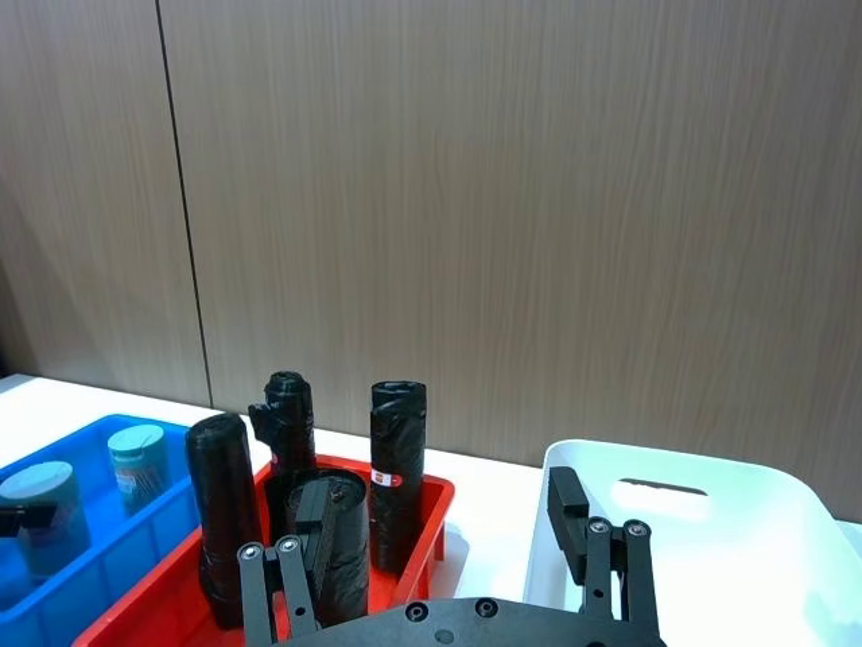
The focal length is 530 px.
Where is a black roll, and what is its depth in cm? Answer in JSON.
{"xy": [399, 405], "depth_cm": 41.7}
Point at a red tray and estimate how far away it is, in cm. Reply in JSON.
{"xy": [163, 612], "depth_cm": 36.1}
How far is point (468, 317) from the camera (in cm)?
59.1
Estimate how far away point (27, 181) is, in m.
0.718
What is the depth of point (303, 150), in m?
0.593
